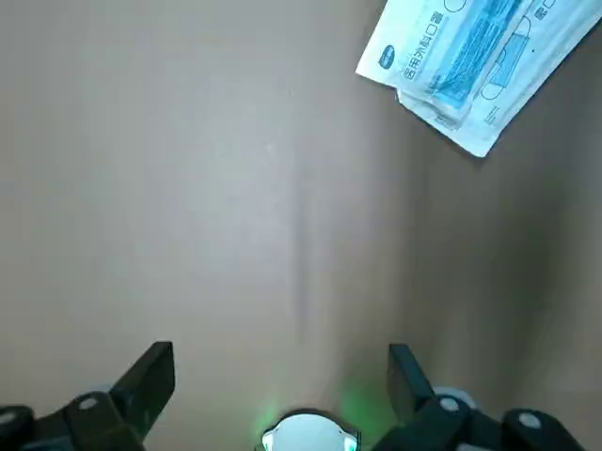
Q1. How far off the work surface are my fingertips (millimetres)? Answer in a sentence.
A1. The fingertips are 385 millimeters off the work surface.

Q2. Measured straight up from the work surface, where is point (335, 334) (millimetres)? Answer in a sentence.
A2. Measured up from the work surface, point (335, 334) is at 0 millimeters.

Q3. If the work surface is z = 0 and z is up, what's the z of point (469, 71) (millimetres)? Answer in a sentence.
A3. Relative to the work surface, the height of point (469, 71) is 15 millimeters.

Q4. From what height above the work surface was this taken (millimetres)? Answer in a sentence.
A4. The lens's height over the work surface is 508 millimeters.

